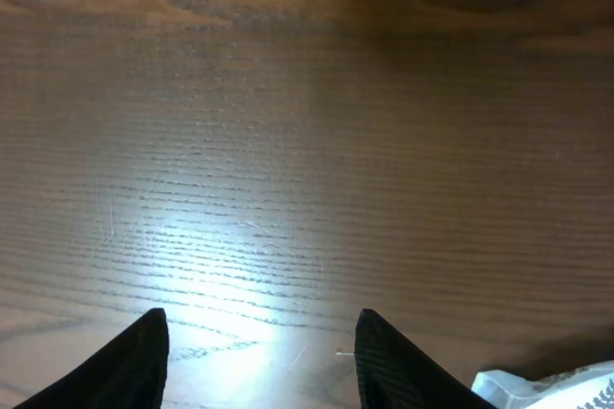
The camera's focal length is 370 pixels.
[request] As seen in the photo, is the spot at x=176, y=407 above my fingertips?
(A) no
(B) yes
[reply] A
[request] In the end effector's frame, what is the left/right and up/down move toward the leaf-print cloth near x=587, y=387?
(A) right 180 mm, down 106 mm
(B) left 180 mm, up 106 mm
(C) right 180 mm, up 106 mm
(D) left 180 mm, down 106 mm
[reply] A
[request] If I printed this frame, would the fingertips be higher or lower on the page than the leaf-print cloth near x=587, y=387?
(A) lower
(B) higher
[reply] B
